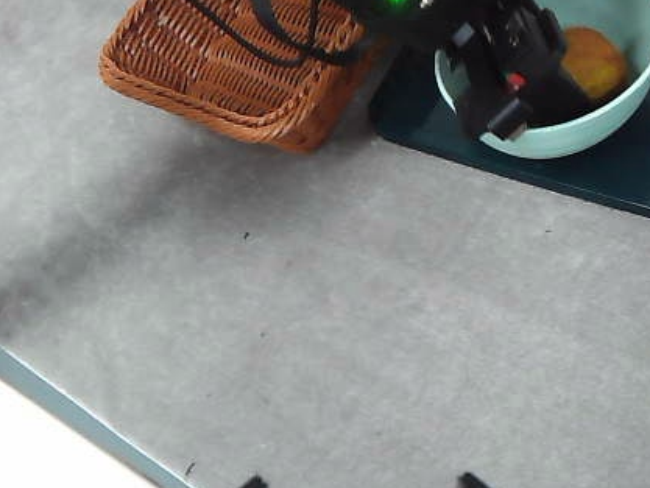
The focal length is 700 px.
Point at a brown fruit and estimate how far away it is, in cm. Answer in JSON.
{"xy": [597, 66], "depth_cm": 37.3}
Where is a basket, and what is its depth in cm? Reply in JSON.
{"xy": [167, 58], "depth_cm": 53.1}
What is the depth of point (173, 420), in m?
0.435
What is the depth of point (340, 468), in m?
0.383
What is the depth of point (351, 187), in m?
0.456
